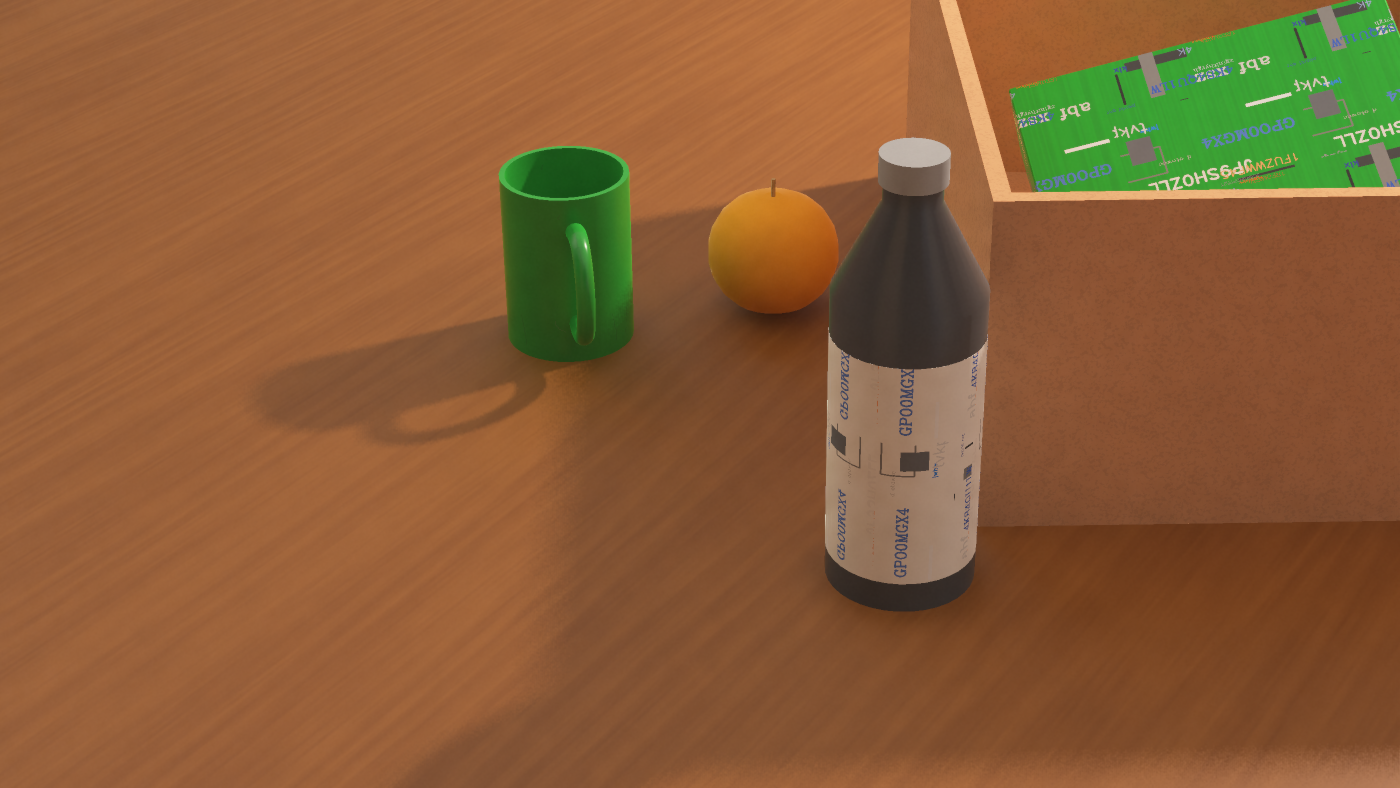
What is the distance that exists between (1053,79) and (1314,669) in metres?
0.381

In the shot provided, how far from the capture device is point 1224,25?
139.2 centimetres

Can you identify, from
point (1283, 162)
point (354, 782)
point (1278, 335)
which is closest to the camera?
point (354, 782)

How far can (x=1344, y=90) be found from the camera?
119.6 centimetres

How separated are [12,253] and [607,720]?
0.575 metres

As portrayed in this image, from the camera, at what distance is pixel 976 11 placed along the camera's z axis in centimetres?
138.7

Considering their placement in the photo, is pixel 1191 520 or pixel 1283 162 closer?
pixel 1191 520

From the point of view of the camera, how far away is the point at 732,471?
1.148 meters

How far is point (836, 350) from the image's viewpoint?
1.001 meters

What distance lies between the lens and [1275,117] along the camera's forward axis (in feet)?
3.928

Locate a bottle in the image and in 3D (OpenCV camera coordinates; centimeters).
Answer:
(906, 394), at (8.8, 0.0, 98.7)

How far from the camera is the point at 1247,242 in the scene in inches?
40.49

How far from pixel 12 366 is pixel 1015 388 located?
21.46 inches

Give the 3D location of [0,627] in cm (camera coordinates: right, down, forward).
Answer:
(-31.3, 10.4, 104.2)

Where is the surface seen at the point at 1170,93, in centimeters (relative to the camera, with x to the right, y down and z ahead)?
(24.6, -15.7, 122.0)

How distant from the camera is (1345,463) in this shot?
1.087 m

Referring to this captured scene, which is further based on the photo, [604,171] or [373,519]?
[604,171]

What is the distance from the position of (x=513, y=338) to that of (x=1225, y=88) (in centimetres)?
39.9
